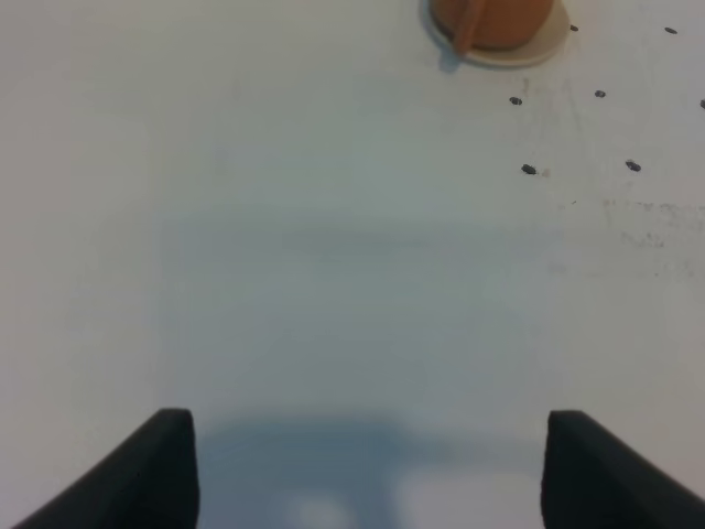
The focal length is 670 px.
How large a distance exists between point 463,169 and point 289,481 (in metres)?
0.222

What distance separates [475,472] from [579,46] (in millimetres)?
328

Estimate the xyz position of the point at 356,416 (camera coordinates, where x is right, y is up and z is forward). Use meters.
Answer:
(-0.001, -0.074, 0.335)

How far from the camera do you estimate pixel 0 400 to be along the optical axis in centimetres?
32.8

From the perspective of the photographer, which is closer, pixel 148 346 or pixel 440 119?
pixel 148 346

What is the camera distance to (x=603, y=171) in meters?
0.434

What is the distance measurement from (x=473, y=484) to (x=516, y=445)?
0.100ft

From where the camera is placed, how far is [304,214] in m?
0.400

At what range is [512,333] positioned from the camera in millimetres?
367

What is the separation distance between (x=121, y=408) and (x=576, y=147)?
32.0cm

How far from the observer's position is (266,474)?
31.7cm

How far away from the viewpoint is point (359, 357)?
0.352 metres

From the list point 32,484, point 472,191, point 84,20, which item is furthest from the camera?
point 84,20

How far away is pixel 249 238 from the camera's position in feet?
1.274

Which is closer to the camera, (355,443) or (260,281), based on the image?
(355,443)

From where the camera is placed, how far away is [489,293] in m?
0.380

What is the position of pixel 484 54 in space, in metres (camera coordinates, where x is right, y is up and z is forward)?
(0.089, 0.153, 0.479)

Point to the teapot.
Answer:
(490,17)
